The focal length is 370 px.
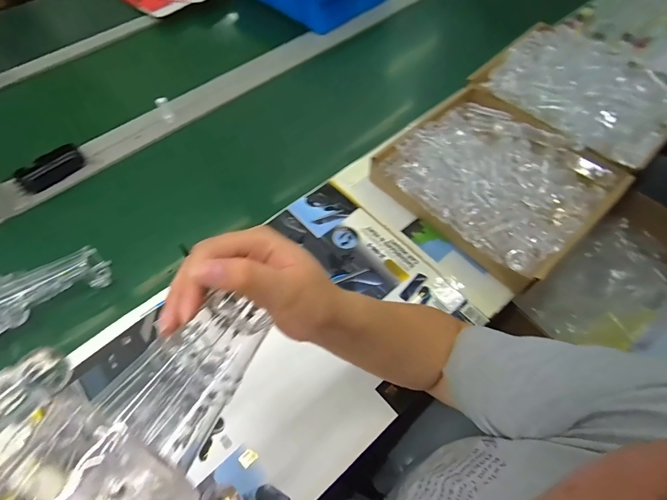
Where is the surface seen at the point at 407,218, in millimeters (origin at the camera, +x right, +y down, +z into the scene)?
(119, -50, 583)

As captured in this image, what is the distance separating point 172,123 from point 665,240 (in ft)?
3.17

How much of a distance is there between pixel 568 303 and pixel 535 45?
1.647ft

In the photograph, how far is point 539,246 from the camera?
20.46 inches

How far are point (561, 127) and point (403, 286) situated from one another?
376 millimetres

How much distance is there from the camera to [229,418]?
44.2cm

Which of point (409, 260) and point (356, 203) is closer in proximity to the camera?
point (409, 260)

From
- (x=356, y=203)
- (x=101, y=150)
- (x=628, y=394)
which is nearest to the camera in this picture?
(x=628, y=394)

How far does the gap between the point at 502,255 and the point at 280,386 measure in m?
0.35

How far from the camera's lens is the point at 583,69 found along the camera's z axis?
65.3 cm

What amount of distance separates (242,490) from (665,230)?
804mm

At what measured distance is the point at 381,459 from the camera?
598 mm

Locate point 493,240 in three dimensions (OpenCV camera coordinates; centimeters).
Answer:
(22.5, -1.4, 51.5)

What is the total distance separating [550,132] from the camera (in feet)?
1.95

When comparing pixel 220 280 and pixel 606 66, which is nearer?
pixel 220 280

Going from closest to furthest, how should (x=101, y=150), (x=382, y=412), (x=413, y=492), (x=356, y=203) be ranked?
(x=413, y=492) < (x=382, y=412) < (x=356, y=203) < (x=101, y=150)

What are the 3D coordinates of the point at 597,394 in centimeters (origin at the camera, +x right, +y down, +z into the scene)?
(17.7, 9.7, 24.5)

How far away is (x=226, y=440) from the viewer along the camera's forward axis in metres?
0.43

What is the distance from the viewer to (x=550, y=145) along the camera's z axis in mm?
599

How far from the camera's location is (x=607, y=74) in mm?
622

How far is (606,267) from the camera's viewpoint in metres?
0.67

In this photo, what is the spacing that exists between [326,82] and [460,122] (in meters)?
0.68

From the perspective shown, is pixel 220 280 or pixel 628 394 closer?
pixel 220 280
